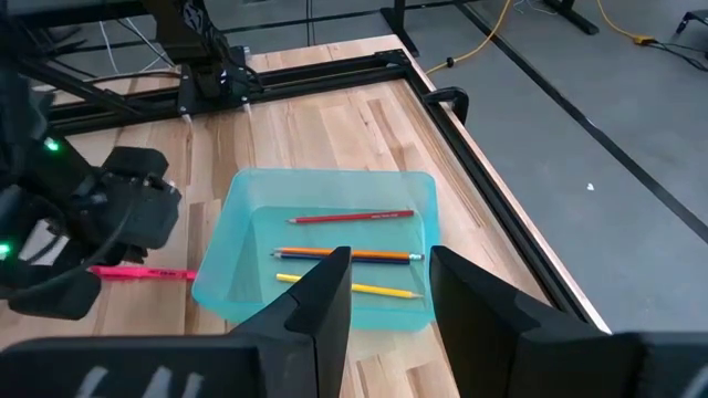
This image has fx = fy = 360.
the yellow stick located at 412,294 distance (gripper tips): 0.33 m
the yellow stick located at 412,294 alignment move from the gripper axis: right: 0.05 m; down: 0.19 m
